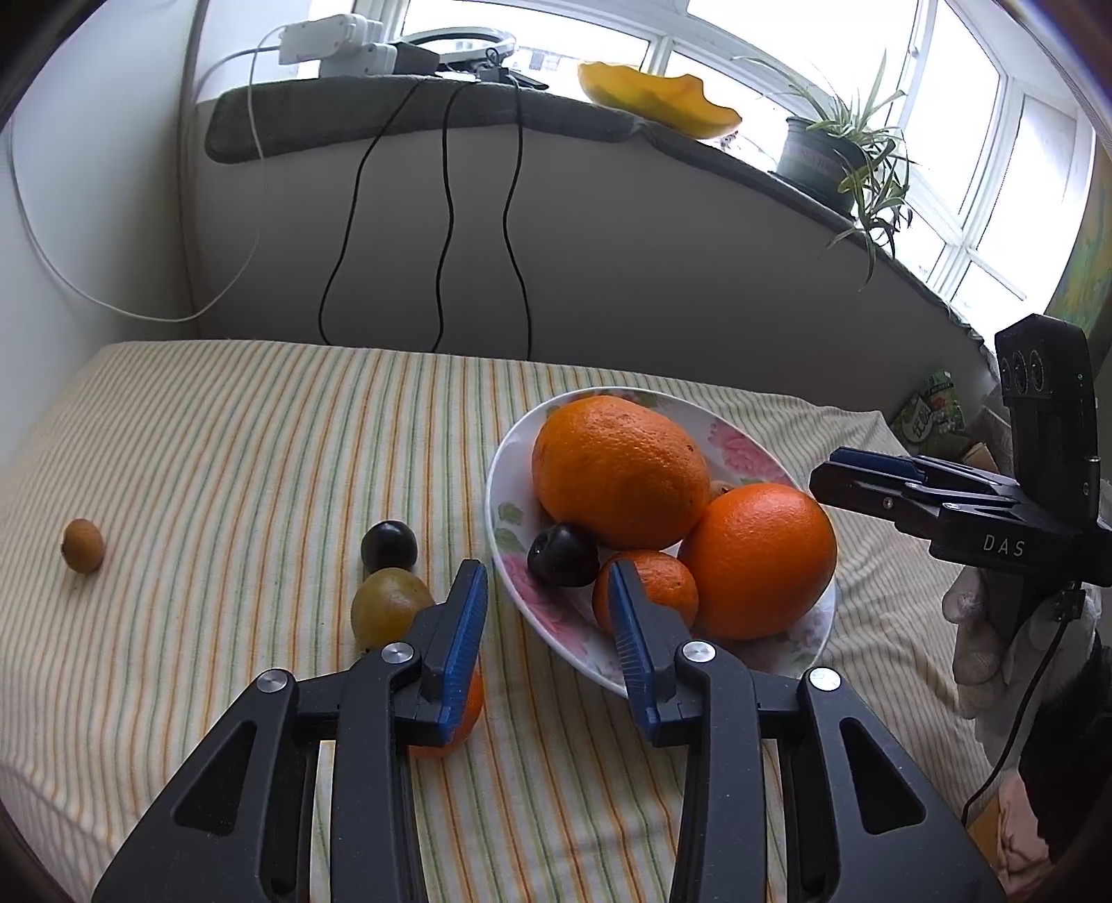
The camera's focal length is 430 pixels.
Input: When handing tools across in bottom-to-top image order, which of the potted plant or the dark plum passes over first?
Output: the dark plum
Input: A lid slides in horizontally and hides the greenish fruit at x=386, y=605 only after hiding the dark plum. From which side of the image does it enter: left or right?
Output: right
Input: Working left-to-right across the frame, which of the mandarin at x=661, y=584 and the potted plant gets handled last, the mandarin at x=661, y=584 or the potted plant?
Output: the potted plant
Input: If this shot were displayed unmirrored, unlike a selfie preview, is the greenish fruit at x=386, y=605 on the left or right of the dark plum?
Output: left
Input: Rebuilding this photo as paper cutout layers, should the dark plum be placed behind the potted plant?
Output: no
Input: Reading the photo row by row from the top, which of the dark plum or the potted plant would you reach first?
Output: the potted plant
